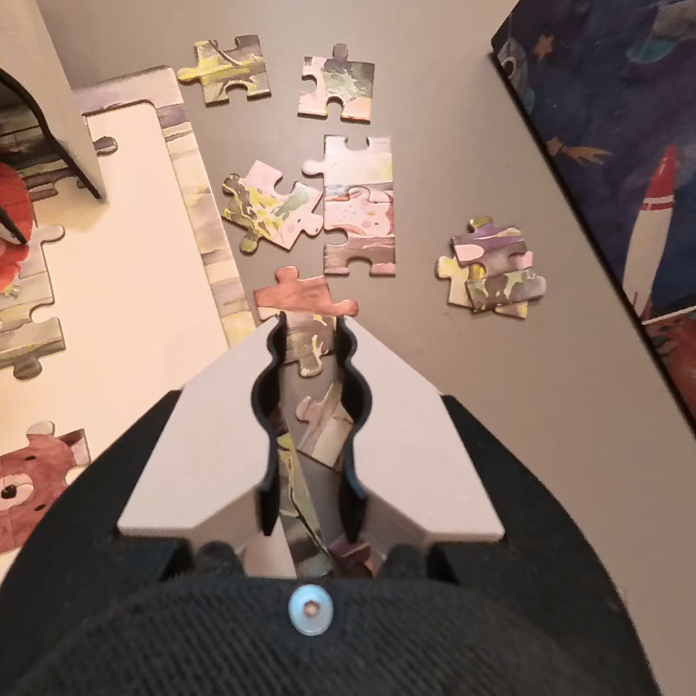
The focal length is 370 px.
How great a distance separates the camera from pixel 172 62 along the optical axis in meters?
0.171

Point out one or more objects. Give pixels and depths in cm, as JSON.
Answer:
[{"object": "dark blue space-themed picture board", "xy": [638, 123], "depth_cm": 15.4}]

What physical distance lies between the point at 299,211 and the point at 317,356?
65 millimetres

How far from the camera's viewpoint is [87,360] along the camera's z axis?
141 mm

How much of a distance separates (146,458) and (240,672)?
4.4 centimetres

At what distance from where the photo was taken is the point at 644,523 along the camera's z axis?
6.20 inches

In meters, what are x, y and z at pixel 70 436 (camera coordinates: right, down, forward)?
(-0.108, 0.034, 0.134)

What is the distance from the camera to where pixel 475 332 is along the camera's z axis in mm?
165

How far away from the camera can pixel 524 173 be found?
182mm

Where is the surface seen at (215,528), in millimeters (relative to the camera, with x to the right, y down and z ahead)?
(-23, 31, 62)

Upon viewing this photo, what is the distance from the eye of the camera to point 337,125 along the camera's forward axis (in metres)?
0.176

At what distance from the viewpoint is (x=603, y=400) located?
6.52 inches

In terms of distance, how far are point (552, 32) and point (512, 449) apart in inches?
6.89

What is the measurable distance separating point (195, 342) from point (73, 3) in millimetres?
180

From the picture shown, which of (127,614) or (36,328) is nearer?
(127,614)

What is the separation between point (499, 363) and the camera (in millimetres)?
163

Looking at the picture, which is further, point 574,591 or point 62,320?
point 62,320

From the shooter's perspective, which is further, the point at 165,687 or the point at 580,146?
the point at 580,146
